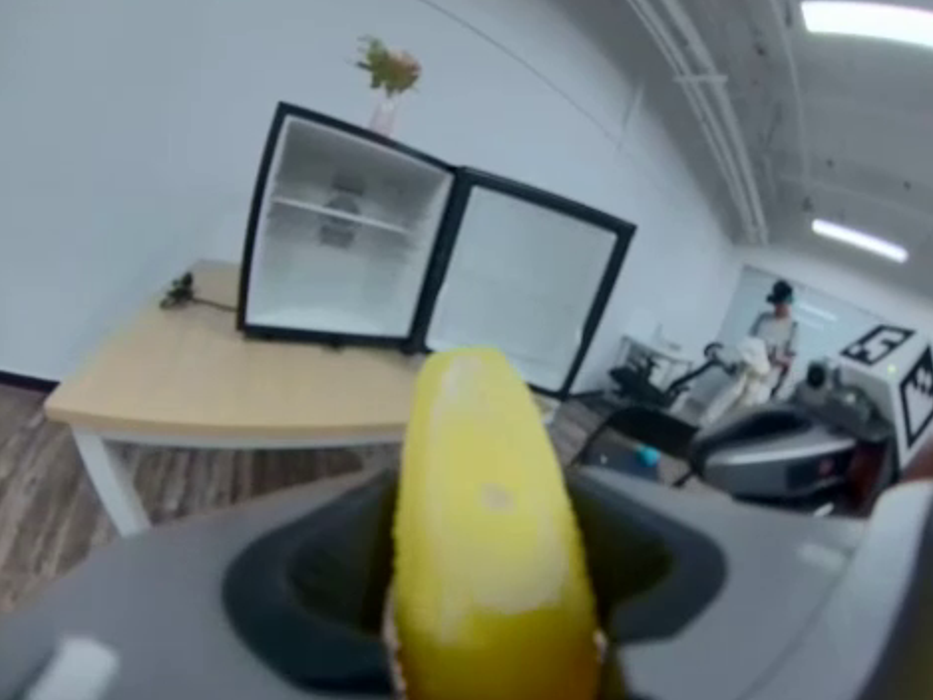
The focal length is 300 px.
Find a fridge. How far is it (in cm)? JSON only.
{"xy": [374, 241], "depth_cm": 82.4}
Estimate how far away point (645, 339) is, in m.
2.879
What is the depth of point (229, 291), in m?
0.752
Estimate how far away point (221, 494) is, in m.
0.822
